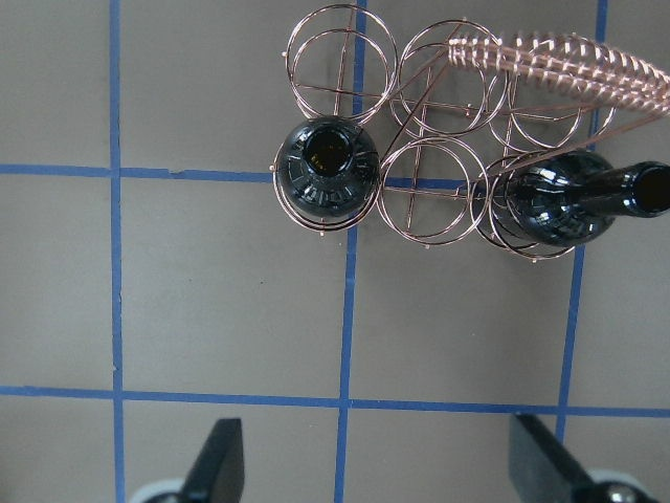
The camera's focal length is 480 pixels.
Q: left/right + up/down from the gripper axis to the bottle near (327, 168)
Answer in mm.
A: Left 17 mm, then up 93 mm
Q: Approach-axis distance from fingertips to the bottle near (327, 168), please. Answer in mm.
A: 92 mm
